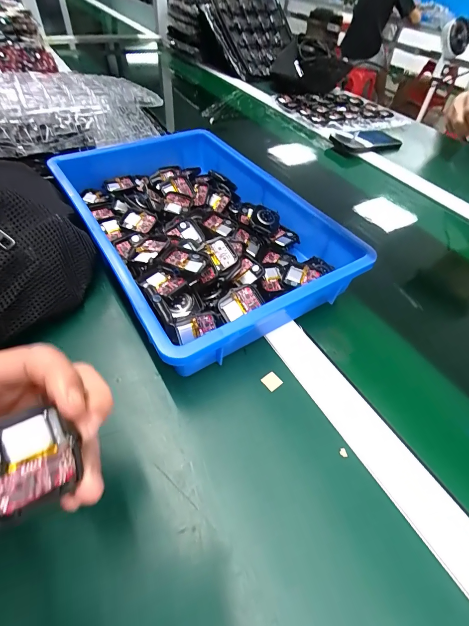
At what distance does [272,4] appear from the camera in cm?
102.3

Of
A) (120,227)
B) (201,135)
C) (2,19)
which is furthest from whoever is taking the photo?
(2,19)

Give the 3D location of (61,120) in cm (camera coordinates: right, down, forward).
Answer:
(-24.2, -26.9, 43.4)

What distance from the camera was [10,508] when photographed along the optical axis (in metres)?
0.13

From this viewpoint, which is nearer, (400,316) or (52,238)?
(52,238)

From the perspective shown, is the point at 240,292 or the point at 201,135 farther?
the point at 201,135

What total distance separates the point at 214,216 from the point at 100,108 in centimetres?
22.4

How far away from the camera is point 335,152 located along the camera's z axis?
2.283ft

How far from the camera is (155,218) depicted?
1.314ft

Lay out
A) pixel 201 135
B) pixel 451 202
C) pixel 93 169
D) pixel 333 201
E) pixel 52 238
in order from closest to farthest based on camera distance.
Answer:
1. pixel 52 238
2. pixel 93 169
3. pixel 201 135
4. pixel 451 202
5. pixel 333 201

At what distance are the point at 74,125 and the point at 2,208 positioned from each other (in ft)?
0.81

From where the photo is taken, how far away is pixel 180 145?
0.50m

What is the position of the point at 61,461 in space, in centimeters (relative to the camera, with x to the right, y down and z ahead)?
(-8.1, 6.9, 14.4)

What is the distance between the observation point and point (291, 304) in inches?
11.13

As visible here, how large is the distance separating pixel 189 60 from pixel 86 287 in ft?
3.42

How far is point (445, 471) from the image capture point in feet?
0.97

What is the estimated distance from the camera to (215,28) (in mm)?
940

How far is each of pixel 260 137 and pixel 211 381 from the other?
1397 millimetres

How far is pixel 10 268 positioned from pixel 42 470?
21.1cm

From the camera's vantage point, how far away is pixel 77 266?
333 millimetres

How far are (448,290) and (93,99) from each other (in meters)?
1.06

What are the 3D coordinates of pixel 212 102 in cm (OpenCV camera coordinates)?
(-7.5, -70.9, 104.3)

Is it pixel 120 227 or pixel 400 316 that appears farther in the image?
pixel 400 316
